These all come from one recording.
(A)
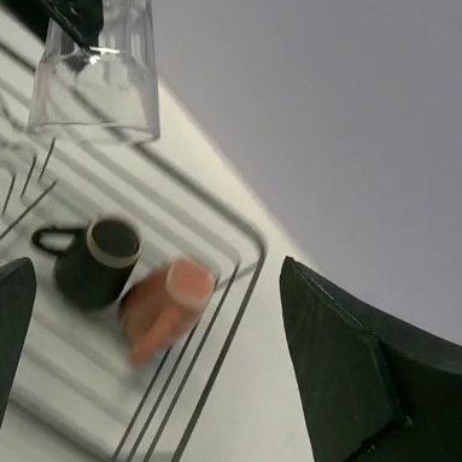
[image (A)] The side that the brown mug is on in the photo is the left.
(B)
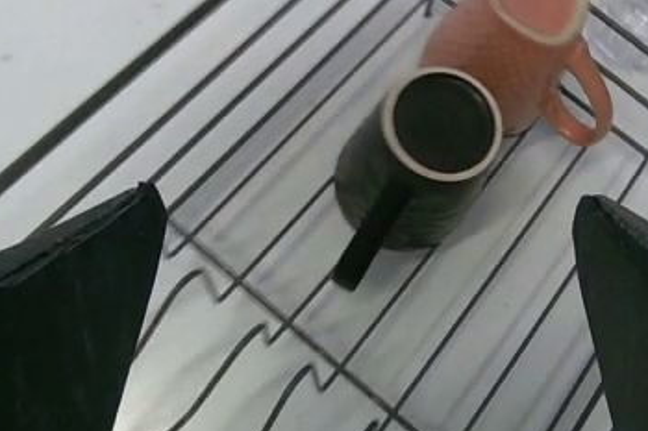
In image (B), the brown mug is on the right.
